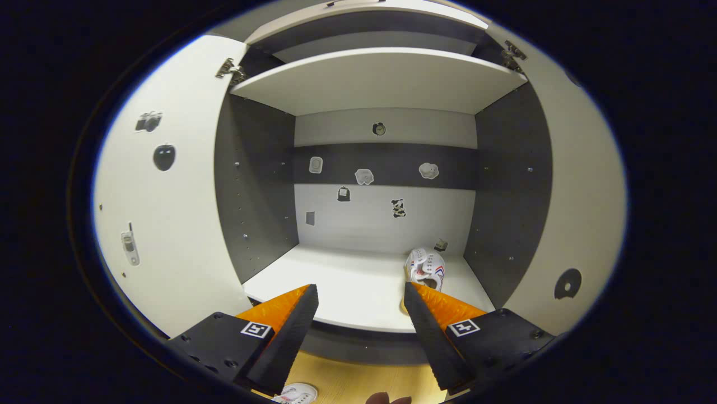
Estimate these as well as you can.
1. Depth to the spot at pixel (351, 214), please.
(a) 320 mm
(b) 478 mm
(c) 713 mm
(b)
2. Please identify which of the spot at pixel (261, 327) and the spot at pixel (297, 318) is nearest the camera.
(a) the spot at pixel (297, 318)
(b) the spot at pixel (261, 327)
(b)
3. Estimate the distance from the camera to the spot at pixel (463, 262).
(a) 571 mm
(b) 390 mm
(b)
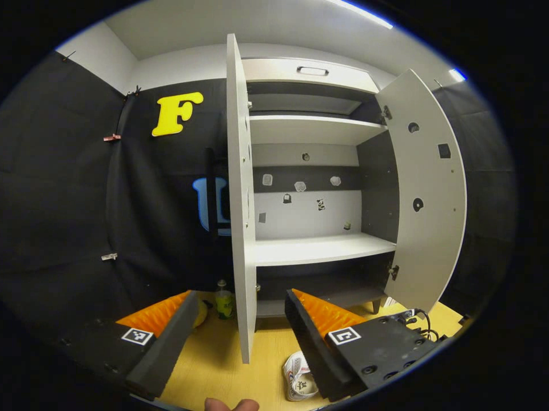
4. Depth to the spot at pixel (187, 137), please.
(a) 794 mm
(b) 496 mm
(a)
5. Please identify which of the spot at pixel (330, 106) and the spot at pixel (209, 210) is nearest the camera.
(a) the spot at pixel (330, 106)
(b) the spot at pixel (209, 210)
(a)
6. Estimate the distance from the camera to the spot at pixel (124, 88).
(a) 233 mm
(b) 138 mm
(c) 394 mm
(d) 667 mm
(d)
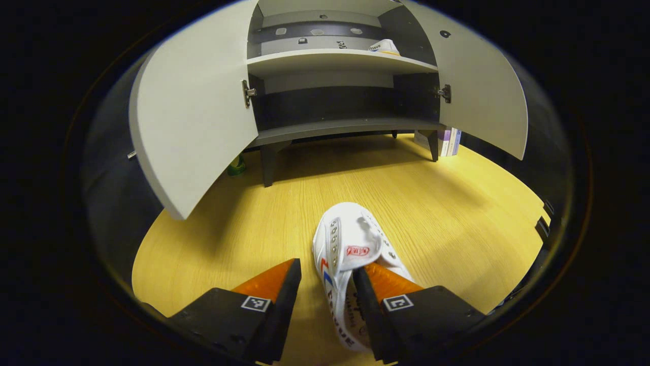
7. Depth to the spot at pixel (241, 282), please.
(a) 52 mm
(b) 165 mm
(c) 294 mm
(d) 92 mm
(b)
8. Please identify which of the spot at pixel (372, 127) and the spot at pixel (432, 226) is nearest the camera.
(a) the spot at pixel (372, 127)
(b) the spot at pixel (432, 226)
(b)
9. Estimate the distance from the camera to the spot at pixel (228, 204).
(a) 91 mm
(b) 170 mm
(c) 317 mm
(d) 591 mm
(c)
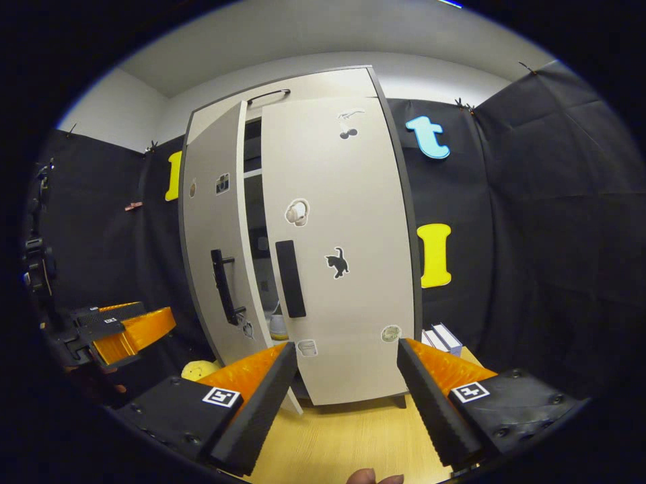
10. Depth to the spot at pixel (457, 296), please.
(a) 884 mm
(b) 275 mm
(c) 493 mm
(d) 1587 mm
(a)
11. Please identify which of the spot at pixel (454, 322) and the spot at pixel (192, 286) is nearest the camera.
(a) the spot at pixel (454, 322)
(b) the spot at pixel (192, 286)
(b)
12. Estimate the distance from the camera to the spot at pixel (170, 174).
(a) 591 mm
(b) 267 mm
(c) 880 mm
(d) 397 mm
(c)
